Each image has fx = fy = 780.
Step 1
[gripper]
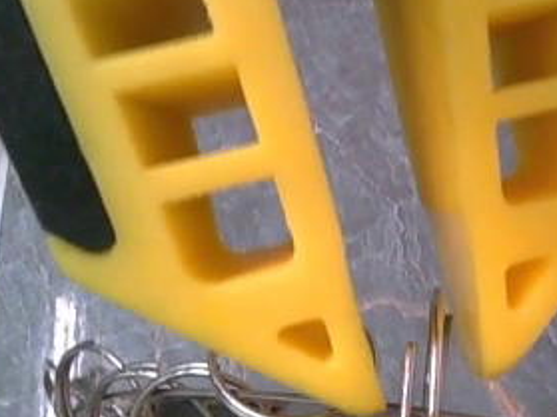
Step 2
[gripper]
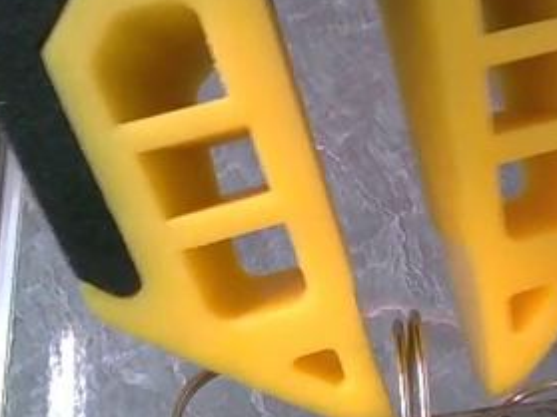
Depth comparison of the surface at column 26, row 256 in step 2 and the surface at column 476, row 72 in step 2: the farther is the surface at column 26, row 256 in step 2.
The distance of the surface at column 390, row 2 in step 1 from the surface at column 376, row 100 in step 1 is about 9.3 inches.
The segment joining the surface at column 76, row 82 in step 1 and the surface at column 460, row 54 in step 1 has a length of 1.4 inches.
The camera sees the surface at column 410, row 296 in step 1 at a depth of 11.4 inches.
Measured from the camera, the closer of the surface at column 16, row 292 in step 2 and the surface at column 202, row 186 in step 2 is the surface at column 202, row 186 in step 2.
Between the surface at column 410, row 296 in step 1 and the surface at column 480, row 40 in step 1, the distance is 8.8 inches.
